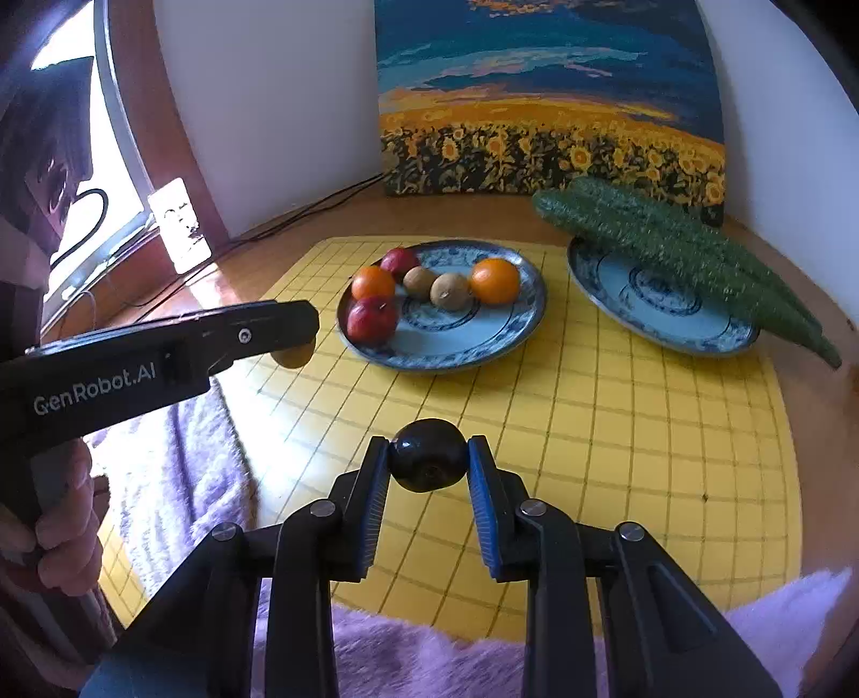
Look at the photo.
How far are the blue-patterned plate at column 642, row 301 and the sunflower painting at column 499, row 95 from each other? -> My estimate is 32.7 centimetres.
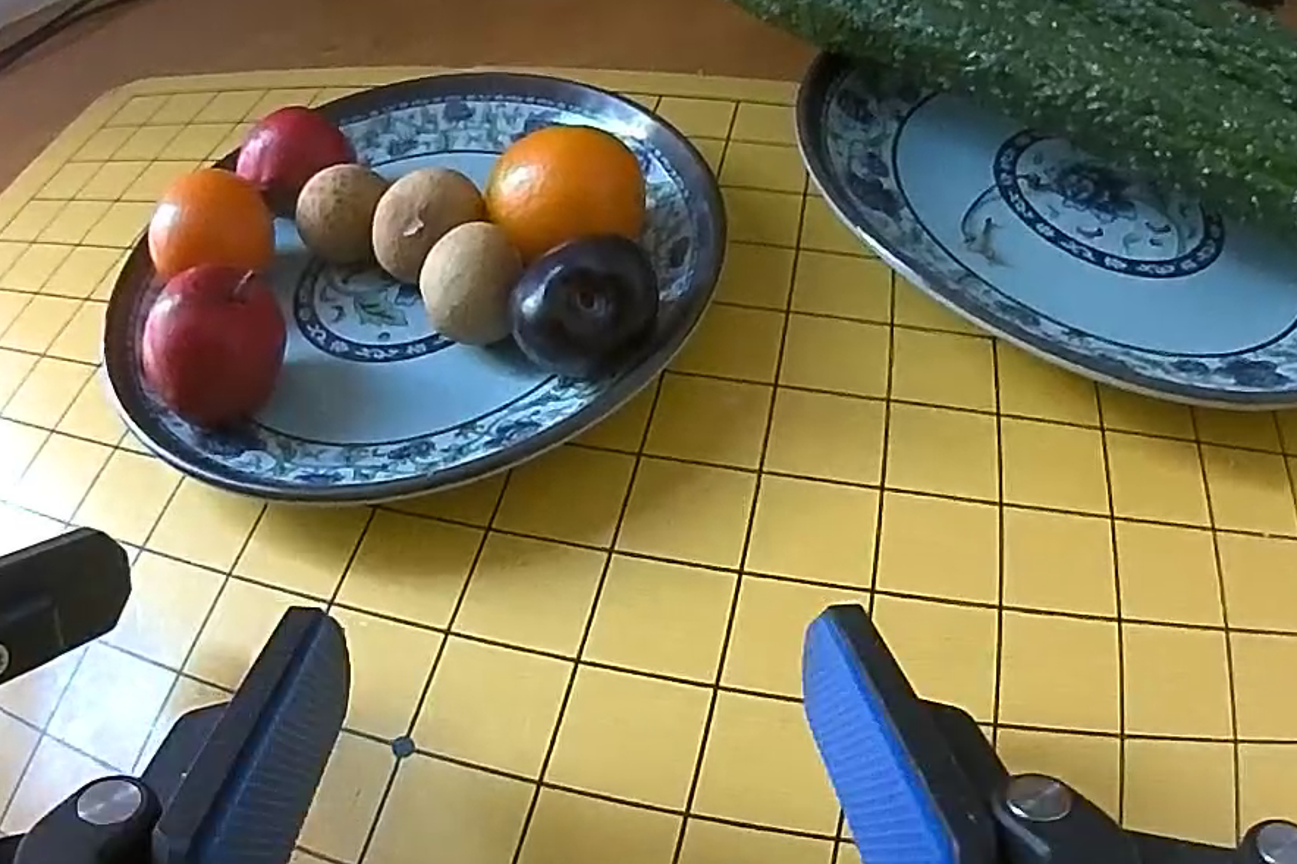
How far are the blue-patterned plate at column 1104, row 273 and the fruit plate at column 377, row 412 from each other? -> My estimate is 17.0 centimetres.
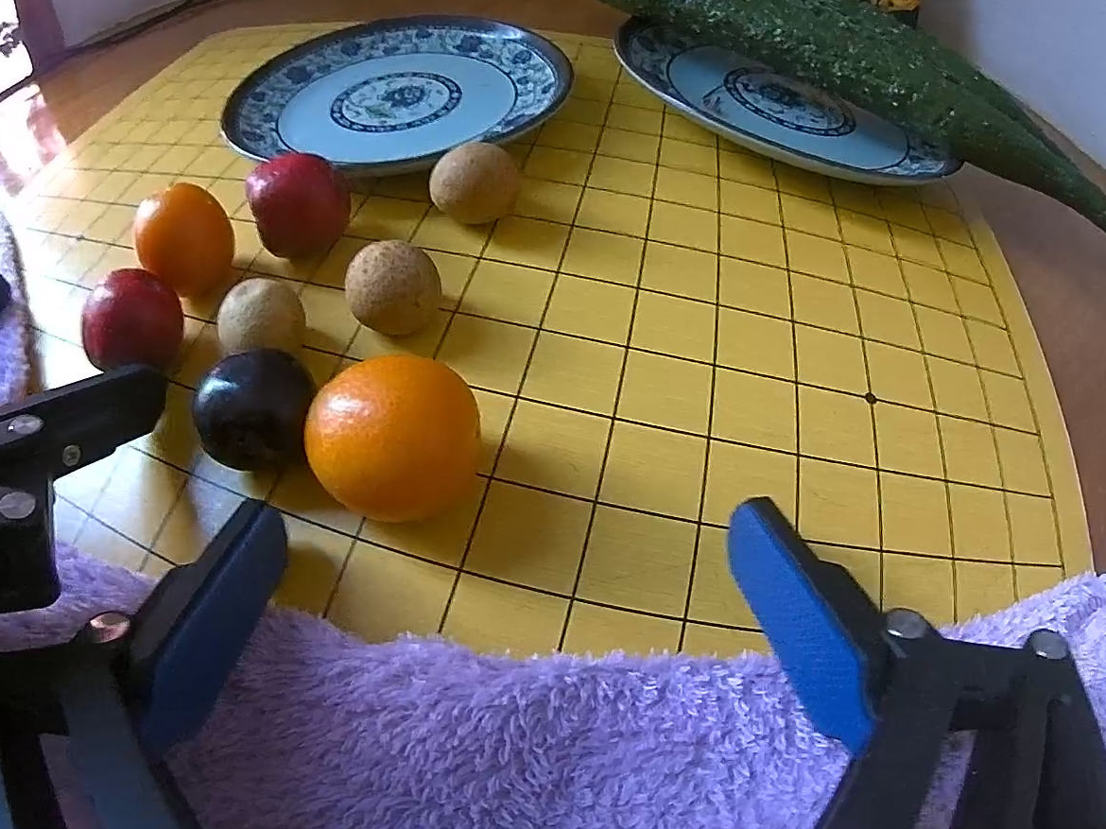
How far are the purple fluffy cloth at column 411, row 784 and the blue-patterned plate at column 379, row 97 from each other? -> My estimate is 24.3 centimetres.
